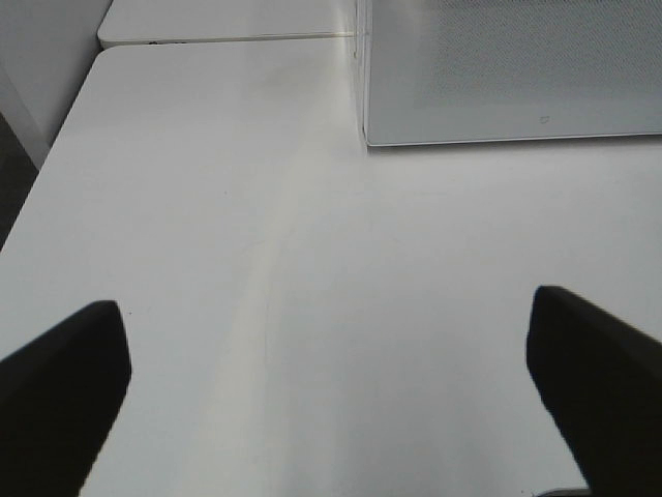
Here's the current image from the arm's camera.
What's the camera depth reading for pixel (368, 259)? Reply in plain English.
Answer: It's about 0.451 meters away.
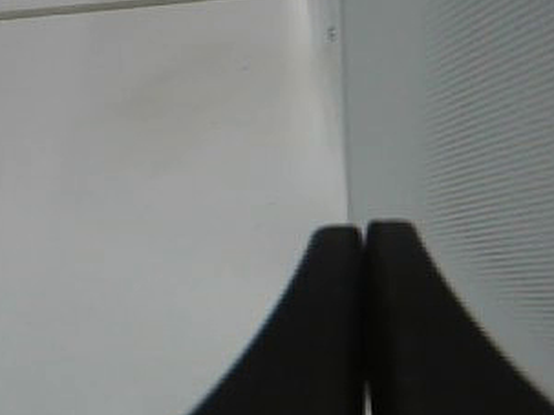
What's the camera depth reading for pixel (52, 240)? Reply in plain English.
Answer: It's about 0.423 meters away.
